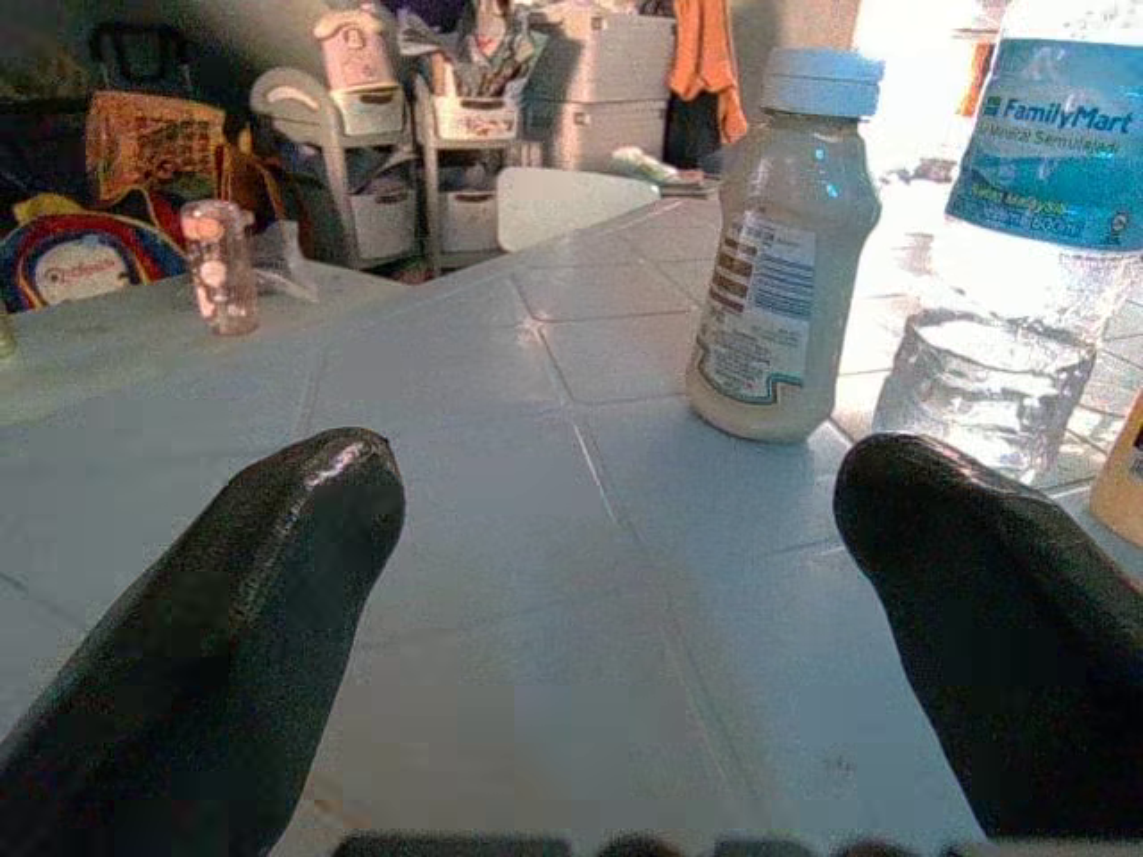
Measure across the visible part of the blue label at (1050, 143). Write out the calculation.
True span ≈ 5.3 cm
Endpoints: (1043, 240), (1058, 41)
Span in pixels = √((1058 - 1043)² + (240 - 41)²) = 200 px
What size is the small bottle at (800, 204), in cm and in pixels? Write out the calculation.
True span ≈ 13.4 cm
Endpoints: (755, 437), (830, 50)
Span in pixels = √((830 - 755)² + (437 - 50)²) = 394 px
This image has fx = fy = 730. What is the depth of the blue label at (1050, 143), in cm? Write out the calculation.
Depth = focal length · true span / span in pixels = 730 · 5.3 / 200 = 19.3 cm
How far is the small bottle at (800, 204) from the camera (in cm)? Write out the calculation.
Depth = focal length · true span / span in pixels = 730 · 13.4 / 394 = 24.8 cm
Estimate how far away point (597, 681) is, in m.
0.175
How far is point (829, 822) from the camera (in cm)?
14.5
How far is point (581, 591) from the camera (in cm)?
20.4
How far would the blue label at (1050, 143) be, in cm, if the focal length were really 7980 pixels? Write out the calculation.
Depth = focal length · true span / span in pixels = 7980 · 5.3 / 200 = 211.5 cm
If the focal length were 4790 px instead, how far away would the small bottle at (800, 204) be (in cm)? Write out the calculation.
Depth = focal length · true span / span in pixels = 4790 · 13.4 / 394 = 162.9 cm
